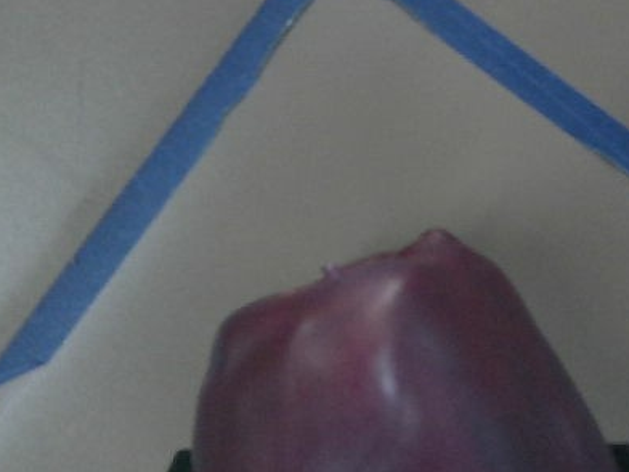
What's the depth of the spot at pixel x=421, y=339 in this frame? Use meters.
0.132 m
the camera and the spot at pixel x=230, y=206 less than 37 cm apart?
yes
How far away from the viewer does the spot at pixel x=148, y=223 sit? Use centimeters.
17.8 cm
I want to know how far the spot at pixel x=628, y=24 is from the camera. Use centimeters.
17.9 cm
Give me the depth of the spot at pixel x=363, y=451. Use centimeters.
12.7 cm
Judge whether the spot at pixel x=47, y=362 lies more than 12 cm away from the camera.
yes
